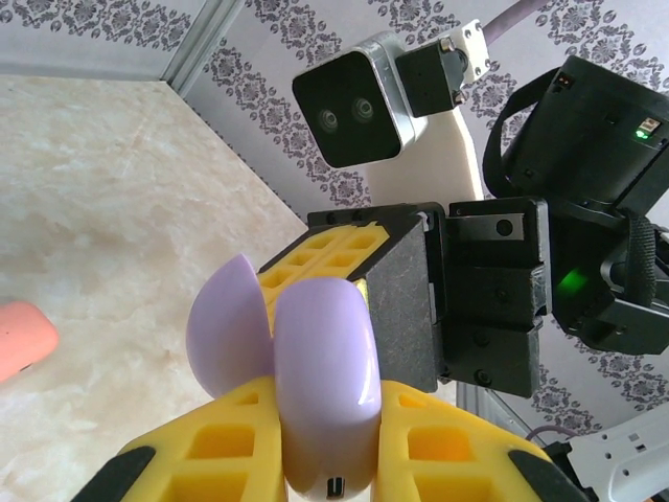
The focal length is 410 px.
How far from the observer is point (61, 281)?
330 mm

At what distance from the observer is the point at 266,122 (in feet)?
2.387

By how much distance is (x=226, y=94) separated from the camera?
731 mm

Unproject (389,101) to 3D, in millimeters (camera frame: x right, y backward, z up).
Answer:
(22, -143, 53)

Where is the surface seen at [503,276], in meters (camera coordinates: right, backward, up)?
(0.060, -0.140, -0.008)

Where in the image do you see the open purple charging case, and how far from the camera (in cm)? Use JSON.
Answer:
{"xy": [325, 386], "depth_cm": 6.9}

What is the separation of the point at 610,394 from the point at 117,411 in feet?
2.550

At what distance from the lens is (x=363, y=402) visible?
70 mm

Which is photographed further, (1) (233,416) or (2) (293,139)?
(2) (293,139)

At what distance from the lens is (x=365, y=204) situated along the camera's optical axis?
723 millimetres

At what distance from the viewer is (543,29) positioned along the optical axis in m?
0.565

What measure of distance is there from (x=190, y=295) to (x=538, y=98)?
1.133ft

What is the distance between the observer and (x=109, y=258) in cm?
37.6

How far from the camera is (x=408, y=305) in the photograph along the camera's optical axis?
0.129 metres

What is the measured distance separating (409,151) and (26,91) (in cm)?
47.2

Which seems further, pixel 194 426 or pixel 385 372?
pixel 385 372

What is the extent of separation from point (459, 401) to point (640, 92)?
1.920ft

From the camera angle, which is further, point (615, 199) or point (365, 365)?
point (615, 199)
